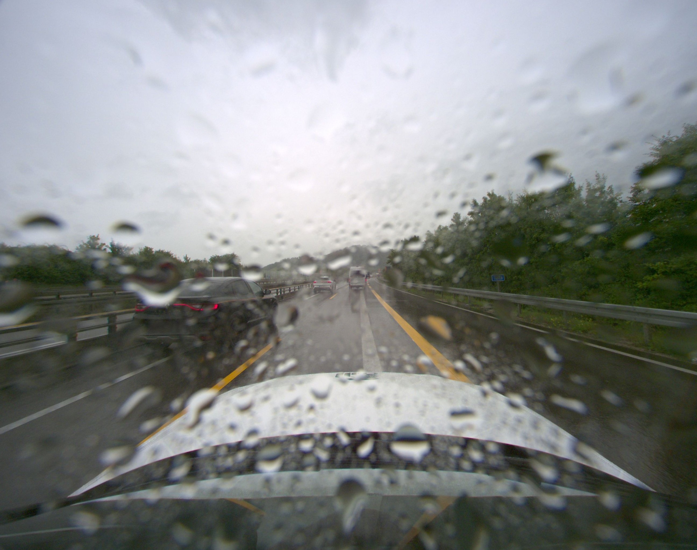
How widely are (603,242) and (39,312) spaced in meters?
23.4

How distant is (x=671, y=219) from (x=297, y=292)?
793 inches

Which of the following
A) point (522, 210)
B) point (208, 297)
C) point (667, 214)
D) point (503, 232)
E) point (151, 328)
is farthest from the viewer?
point (503, 232)

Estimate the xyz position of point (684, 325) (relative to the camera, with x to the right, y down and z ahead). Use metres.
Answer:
(6.08, 0.94, 4.78)

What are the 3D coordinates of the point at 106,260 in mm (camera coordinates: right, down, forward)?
(-37727, -1888, 39801)

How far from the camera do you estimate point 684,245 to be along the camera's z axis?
8.32 m

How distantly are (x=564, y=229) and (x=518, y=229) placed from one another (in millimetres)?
2832

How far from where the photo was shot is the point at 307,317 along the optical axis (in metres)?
10.0

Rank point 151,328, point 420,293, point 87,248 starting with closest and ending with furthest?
point 151,328
point 420,293
point 87,248

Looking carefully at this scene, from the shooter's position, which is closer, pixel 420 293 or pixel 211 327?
pixel 211 327

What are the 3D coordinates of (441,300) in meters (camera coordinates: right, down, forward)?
(5.35, 1.64, 15.81)

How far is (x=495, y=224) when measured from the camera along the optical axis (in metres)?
17.6

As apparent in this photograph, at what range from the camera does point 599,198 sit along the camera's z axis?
1132 cm

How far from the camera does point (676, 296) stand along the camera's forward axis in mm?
9268

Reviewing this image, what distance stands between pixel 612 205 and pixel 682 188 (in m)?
3.33

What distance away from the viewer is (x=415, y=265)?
40.2m

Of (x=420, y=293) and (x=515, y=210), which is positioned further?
(x=420, y=293)

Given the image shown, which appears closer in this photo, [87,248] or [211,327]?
[211,327]

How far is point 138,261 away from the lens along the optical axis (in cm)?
4592

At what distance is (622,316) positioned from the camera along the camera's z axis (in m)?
5.85

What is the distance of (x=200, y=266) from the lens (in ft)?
201

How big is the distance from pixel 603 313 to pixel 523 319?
106 inches

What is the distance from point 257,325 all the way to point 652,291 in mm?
12311
